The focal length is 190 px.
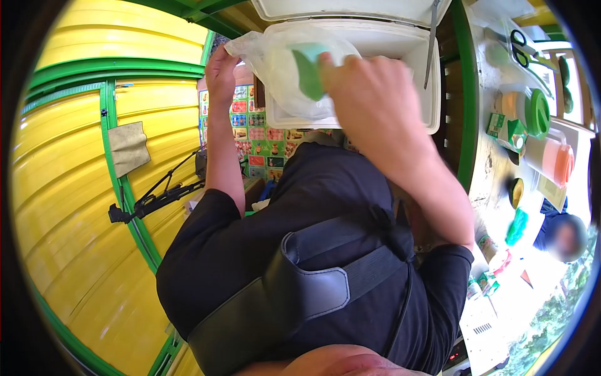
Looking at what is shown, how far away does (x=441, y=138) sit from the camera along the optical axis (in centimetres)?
115.2

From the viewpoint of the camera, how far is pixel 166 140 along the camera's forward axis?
48.77 inches

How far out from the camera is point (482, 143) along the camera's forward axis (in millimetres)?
361

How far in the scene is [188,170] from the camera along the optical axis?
3.172ft

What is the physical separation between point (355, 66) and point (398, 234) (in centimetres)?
19.7

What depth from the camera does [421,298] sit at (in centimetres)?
17.6

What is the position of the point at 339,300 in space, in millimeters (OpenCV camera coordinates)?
(27, 104, 145)

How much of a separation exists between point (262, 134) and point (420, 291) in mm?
1312

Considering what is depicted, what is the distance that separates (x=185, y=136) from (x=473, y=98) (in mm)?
1946

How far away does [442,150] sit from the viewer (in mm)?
1176

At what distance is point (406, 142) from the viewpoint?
141mm

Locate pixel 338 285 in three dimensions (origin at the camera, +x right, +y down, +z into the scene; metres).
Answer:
(0.026, 0.091, 0.150)

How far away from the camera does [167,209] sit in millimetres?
933

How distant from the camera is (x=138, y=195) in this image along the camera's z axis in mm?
804

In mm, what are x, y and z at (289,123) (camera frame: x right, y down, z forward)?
(-54, -159, 512)

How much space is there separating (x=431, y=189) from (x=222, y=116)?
34.8cm
